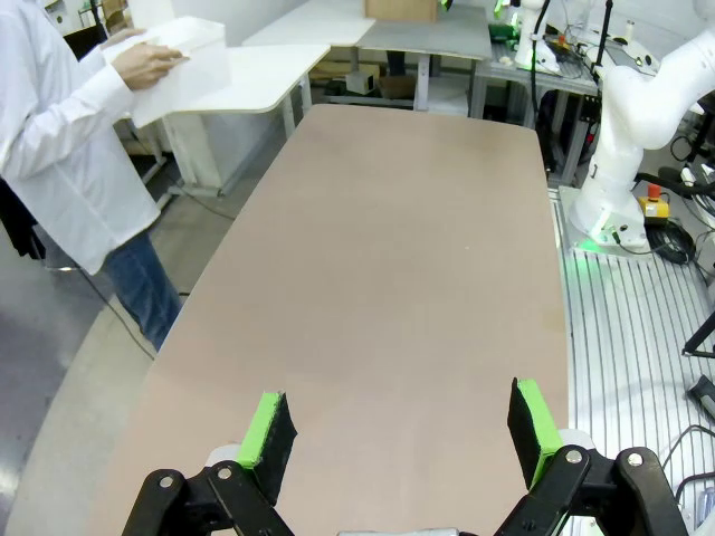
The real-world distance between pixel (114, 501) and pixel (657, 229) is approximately 129.2cm.
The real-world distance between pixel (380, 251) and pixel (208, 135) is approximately 178.0cm.
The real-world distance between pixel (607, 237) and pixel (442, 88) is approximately 169.4cm.
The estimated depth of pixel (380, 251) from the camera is 68.1cm.
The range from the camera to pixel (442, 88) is 219.9cm.
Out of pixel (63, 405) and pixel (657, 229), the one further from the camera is pixel (63, 405).
